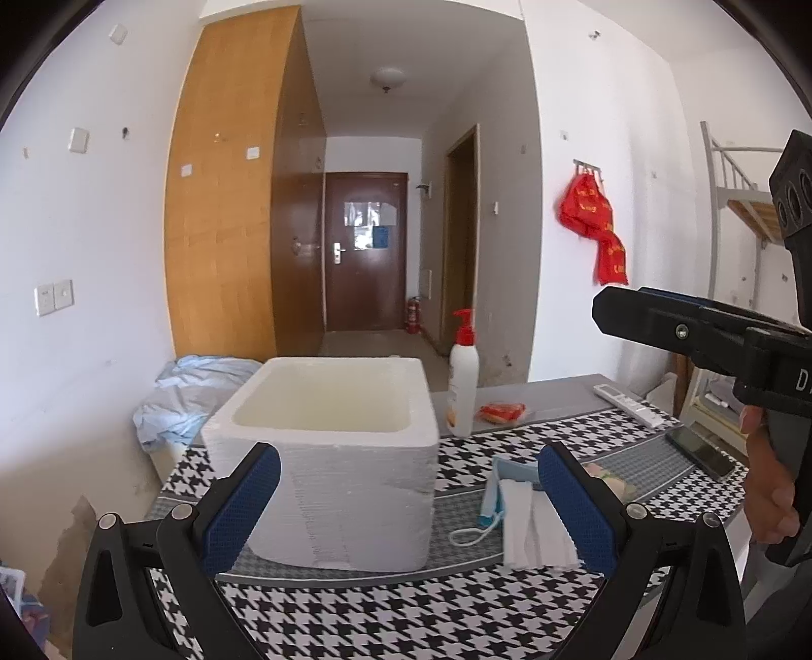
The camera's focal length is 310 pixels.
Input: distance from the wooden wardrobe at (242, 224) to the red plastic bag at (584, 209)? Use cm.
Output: 159 centimetres
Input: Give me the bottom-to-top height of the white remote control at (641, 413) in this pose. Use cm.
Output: 2 centimetres
